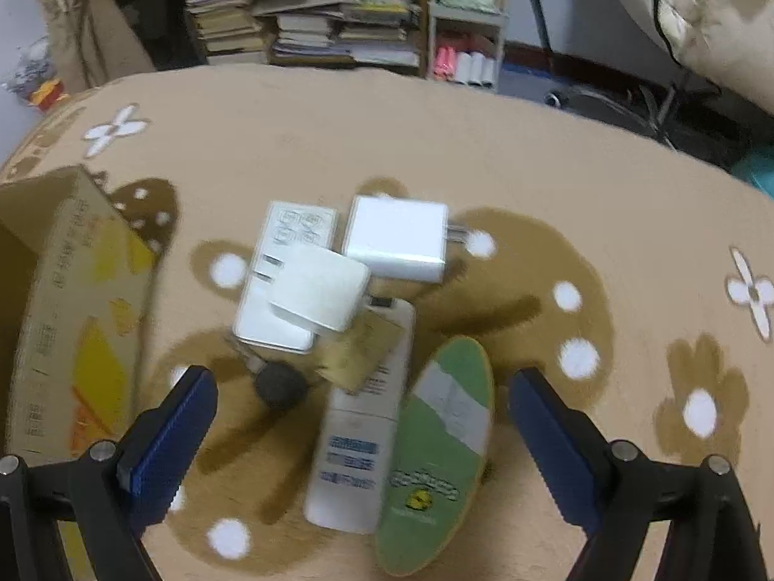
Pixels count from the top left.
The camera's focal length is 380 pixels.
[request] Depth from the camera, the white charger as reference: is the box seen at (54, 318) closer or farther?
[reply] Closer
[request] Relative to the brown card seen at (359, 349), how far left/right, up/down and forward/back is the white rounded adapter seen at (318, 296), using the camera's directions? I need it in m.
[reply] Left by 0.023 metres, up by 0.030 metres and forward by 0.001 metres
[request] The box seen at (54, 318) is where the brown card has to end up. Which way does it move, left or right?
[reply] Left
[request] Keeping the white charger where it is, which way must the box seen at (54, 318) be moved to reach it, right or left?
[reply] Right
